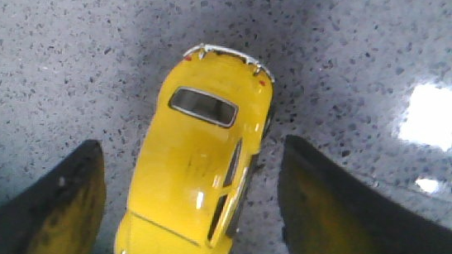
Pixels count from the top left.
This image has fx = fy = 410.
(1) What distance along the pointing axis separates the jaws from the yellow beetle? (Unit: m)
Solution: 0.030 m
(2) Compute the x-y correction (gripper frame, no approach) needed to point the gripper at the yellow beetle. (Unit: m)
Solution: 0.009 m to the right, 0.005 m up
